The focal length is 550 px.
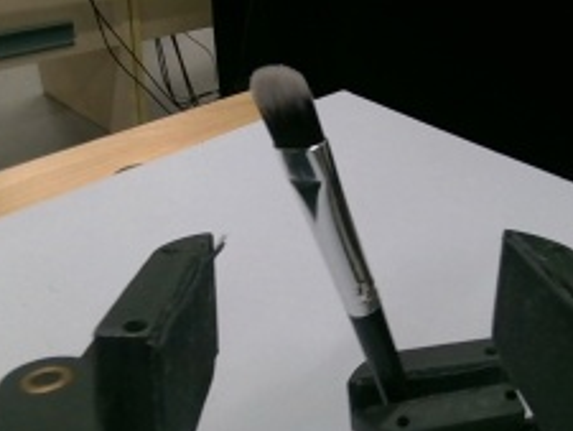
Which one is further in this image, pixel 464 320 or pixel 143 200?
pixel 143 200

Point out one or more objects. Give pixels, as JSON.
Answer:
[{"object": "makeup brush", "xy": [329, 210]}]

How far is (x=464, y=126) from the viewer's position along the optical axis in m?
1.193

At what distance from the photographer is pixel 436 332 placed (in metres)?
0.313

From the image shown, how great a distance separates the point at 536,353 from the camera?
3.53 inches

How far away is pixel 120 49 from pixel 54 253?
1.374 m

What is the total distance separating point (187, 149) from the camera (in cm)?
47.6

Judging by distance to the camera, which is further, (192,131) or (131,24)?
(131,24)

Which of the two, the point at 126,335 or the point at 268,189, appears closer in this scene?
the point at 126,335

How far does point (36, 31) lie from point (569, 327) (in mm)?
1545

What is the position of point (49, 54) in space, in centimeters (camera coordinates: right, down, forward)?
(-60.7, -41.0, 144.9)

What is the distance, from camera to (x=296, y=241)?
0.378 m

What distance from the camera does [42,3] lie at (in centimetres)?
137.6

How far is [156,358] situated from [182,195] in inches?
14.01

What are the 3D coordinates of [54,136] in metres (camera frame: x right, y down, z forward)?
(-0.726, -0.246, 1.763)

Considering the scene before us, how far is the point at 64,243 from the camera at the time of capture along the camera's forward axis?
0.360 metres

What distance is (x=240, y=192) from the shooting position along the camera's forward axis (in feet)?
1.392

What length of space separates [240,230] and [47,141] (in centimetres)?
154.6
